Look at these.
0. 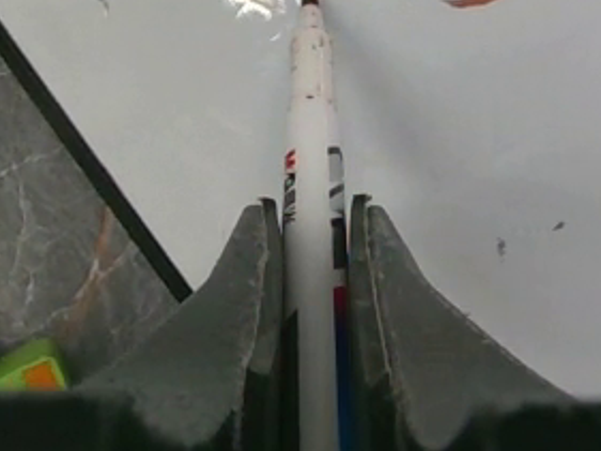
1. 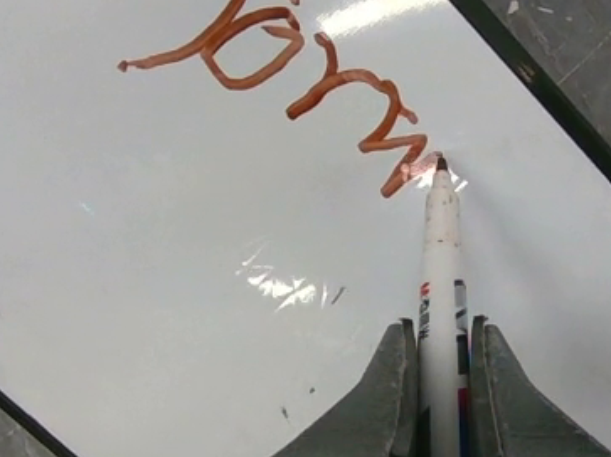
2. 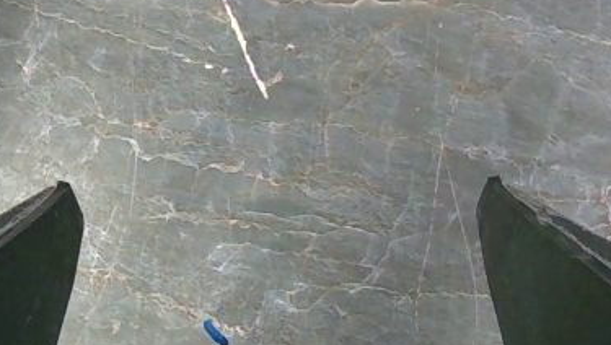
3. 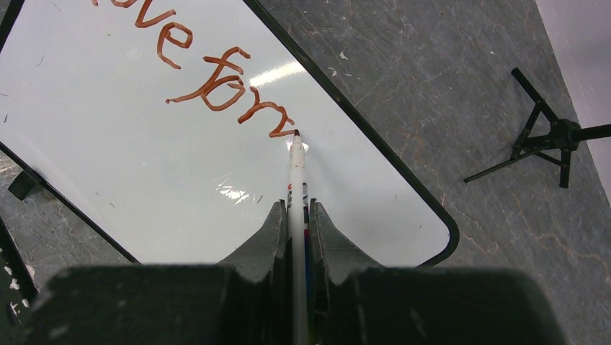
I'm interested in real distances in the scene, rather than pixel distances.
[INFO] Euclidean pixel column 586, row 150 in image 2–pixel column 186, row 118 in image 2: 16 cm
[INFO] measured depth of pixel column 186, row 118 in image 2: 29 cm
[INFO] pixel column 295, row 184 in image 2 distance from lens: 29 cm
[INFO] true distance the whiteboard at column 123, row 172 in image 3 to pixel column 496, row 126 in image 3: 45 cm
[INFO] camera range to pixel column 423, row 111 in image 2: 29 cm
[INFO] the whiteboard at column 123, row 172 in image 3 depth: 22 cm
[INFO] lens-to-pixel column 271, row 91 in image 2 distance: 29 cm
